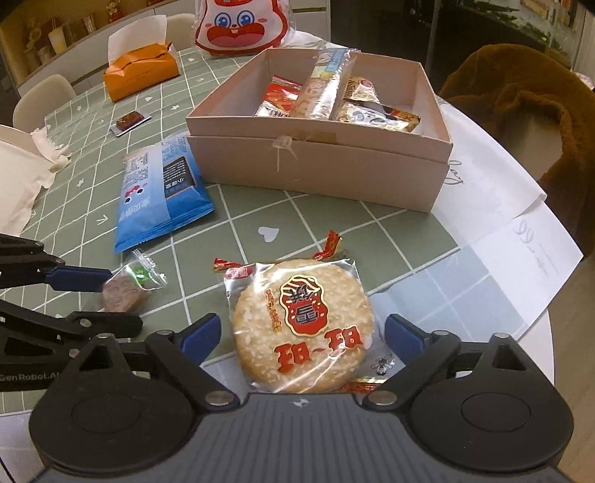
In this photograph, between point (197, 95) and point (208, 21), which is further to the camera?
point (208, 21)

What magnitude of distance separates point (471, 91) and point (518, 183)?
1.527 ft

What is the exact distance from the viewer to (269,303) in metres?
0.135

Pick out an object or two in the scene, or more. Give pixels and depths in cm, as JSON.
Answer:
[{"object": "wrapped round rice cracker", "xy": [303, 327], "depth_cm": 12.7}]

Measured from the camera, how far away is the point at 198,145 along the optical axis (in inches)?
8.02

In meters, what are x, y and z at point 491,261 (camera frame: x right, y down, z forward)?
(0.150, 0.008, 0.181)

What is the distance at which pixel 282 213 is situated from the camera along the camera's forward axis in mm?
213

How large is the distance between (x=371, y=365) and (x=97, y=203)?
0.305 m

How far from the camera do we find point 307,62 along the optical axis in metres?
0.293

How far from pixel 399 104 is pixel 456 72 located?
1.439ft

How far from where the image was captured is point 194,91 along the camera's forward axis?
38.0cm

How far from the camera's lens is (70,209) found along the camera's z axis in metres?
0.243

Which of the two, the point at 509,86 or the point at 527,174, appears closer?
the point at 527,174

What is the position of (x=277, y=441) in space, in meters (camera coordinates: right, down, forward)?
(-0.005, 0.036, 0.043)

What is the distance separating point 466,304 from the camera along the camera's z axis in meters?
0.164

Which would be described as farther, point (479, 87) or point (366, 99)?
point (479, 87)

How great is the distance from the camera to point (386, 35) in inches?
66.25

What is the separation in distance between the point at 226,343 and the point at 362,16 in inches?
105.87
